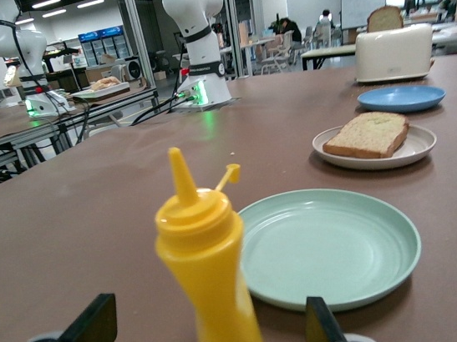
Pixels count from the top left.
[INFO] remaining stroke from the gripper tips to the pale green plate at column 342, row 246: 17 cm
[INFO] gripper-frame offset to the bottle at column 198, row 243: Left: 1 cm, up: 3 cm, back: 1 cm
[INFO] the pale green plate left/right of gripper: Right
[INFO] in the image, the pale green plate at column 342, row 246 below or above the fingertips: Above
